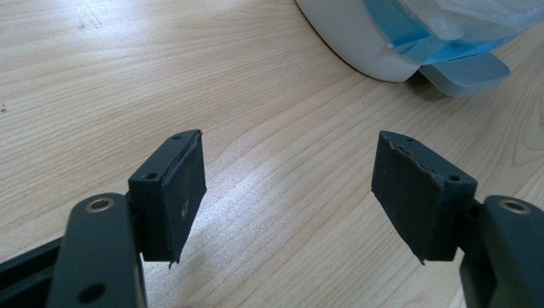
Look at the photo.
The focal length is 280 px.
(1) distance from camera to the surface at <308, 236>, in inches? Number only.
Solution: 5.8
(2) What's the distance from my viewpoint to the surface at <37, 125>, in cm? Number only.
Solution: 14.8
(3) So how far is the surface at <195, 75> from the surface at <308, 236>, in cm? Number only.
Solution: 12.8
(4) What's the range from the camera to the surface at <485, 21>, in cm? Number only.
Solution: 16.0
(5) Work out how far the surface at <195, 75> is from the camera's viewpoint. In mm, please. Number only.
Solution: 189
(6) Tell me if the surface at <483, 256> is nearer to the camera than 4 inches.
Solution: yes
